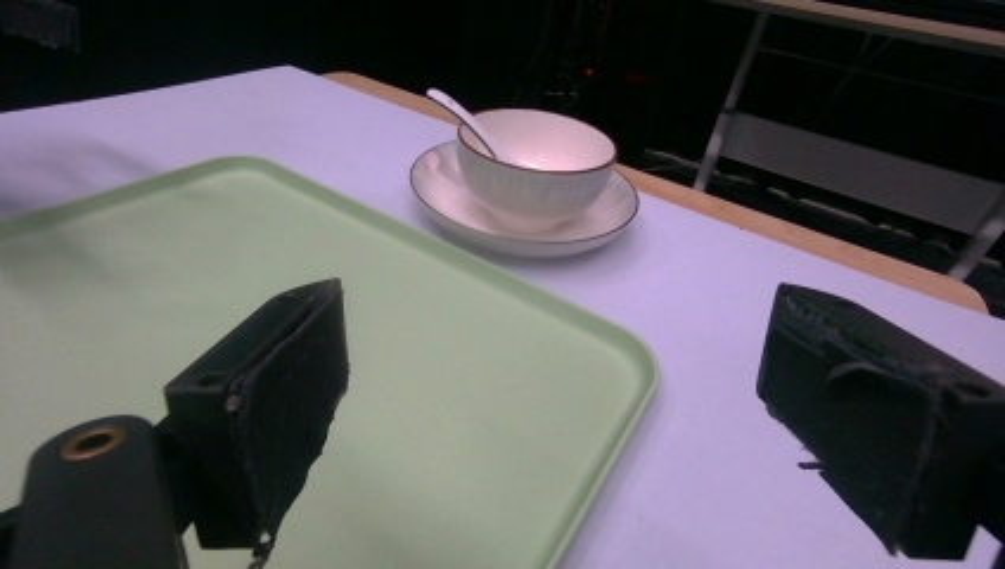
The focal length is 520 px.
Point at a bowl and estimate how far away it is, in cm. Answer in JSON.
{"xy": [534, 190], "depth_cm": 33.7}
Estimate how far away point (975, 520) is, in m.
0.060
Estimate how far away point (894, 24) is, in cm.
108.8
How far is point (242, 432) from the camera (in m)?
0.065
